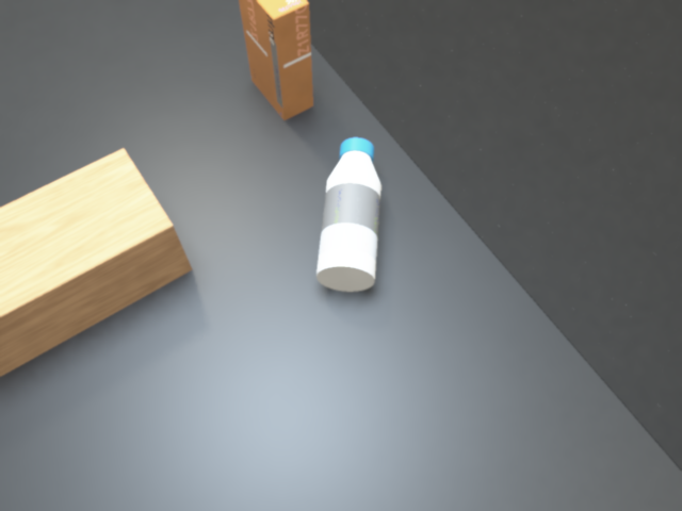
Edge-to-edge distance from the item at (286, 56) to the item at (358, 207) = 7.1 cm
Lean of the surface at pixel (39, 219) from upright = 90°
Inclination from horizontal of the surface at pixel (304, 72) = 90°
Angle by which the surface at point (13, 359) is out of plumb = 0°
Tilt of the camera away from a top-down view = 28°
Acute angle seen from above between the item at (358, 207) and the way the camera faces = 4°
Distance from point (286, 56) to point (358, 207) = 14.8 cm
